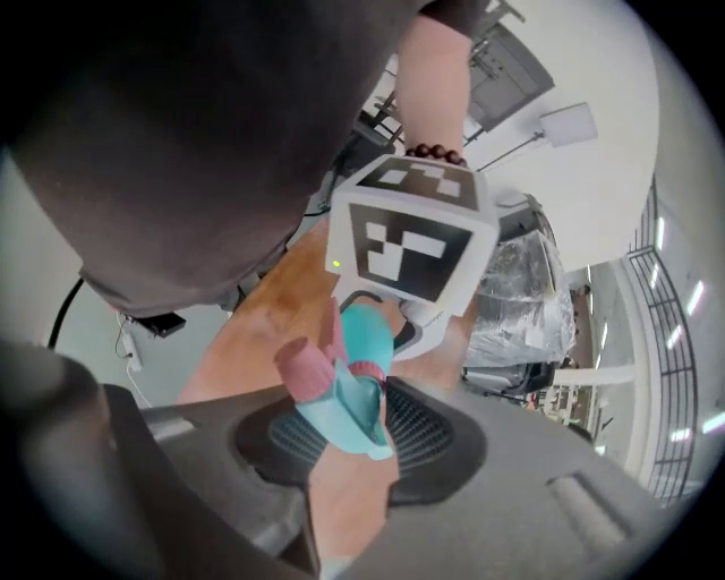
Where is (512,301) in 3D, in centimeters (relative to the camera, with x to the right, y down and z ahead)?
(62.2, 4.6, 58.8)

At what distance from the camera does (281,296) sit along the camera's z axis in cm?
29.8

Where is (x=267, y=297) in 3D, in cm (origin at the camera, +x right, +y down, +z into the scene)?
(-17.4, 1.2, 28.4)

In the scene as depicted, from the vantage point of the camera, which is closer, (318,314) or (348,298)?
(348,298)

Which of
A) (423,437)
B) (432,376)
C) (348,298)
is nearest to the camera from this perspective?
(423,437)

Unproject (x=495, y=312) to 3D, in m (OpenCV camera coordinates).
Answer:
(0.592, 0.096, 0.662)

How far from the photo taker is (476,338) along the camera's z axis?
744 mm

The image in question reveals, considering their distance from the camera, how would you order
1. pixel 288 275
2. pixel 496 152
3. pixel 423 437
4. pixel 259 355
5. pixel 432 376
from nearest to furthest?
pixel 423 437, pixel 259 355, pixel 288 275, pixel 432 376, pixel 496 152

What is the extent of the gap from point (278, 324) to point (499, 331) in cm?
84.7

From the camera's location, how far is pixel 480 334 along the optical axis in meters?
0.72

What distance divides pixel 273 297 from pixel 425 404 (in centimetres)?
29.8

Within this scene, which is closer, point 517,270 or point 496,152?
point 517,270

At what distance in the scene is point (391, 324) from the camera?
0.42 meters

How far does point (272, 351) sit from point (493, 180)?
199.1 centimetres

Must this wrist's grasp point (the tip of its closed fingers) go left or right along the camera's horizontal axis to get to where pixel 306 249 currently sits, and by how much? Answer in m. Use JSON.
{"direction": "left", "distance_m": 0.113}

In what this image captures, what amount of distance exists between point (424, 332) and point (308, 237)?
0.30 m

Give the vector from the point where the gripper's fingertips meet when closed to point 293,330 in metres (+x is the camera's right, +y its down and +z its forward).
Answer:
(-0.122, 0.019, 0.191)

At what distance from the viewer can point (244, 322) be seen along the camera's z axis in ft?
0.83

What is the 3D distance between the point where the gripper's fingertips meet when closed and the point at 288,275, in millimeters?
260

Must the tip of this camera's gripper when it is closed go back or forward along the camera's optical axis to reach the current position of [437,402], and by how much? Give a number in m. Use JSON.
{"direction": "back", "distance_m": 0.041}

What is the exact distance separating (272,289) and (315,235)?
0.487 feet

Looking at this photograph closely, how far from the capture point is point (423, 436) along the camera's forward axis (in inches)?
2.58

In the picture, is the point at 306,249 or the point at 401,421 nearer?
the point at 401,421

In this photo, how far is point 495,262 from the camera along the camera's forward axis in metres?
0.71

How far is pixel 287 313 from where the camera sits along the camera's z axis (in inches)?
11.68

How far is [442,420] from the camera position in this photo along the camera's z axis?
55 mm

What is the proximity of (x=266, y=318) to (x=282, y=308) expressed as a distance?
0.03m
